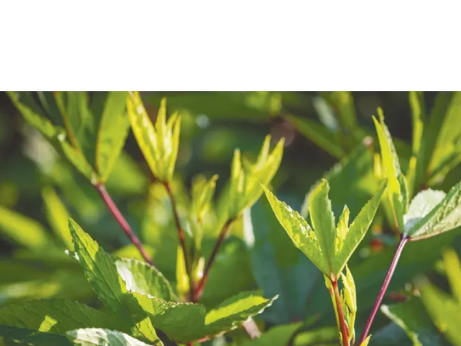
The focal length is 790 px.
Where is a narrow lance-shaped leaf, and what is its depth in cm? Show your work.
Position in the image: (391, 171)
Edge pixels: (380, 110), (402, 231)
Apparent span = sqrt((402 - 380)**2 + (231 - 110)**2) = 123 px
Physical span ~ 7.5 cm
Depth = focal length * physical span / apparent span = 790 * 7.5 / 123 = 48.2 cm
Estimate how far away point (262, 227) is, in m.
0.633
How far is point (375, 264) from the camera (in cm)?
58.6
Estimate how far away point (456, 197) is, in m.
0.460
